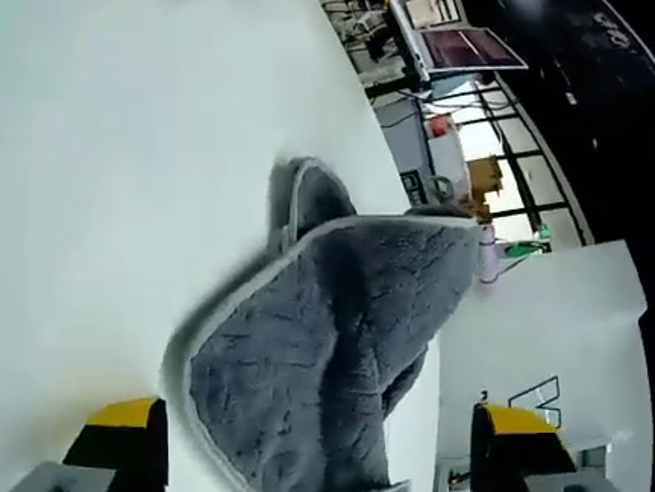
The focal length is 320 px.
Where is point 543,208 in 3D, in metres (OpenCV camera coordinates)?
(2.755, -0.489, 3.402)

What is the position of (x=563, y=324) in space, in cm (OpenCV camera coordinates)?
(198.9, 64.2, 210.7)

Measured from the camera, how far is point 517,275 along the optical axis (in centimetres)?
247.3

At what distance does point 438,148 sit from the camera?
7.275 ft

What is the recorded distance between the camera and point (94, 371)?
9.4 centimetres

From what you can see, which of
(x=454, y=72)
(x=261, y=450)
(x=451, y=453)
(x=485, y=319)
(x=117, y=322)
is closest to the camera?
(x=117, y=322)

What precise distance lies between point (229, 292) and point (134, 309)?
0.214 feet

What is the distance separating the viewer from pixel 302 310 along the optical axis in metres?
0.21

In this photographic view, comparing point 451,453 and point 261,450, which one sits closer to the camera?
point 261,450

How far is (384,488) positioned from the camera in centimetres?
21.6

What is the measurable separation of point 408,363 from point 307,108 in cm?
27.0

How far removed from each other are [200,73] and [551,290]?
2949mm

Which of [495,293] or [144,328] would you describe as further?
[495,293]

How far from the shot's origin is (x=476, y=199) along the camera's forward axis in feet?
8.85

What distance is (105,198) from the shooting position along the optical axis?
112mm

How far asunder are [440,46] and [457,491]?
7.713 ft

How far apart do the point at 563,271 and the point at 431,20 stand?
5.97 m

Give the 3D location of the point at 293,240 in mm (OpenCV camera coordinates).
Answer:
(-23, -4, 220)

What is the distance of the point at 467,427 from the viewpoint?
6.896 feet

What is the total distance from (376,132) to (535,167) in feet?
14.29

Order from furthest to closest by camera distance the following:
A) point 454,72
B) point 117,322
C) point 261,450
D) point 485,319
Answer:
1. point 485,319
2. point 454,72
3. point 261,450
4. point 117,322

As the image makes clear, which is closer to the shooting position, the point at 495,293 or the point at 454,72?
the point at 454,72

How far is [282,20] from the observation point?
0.30 metres
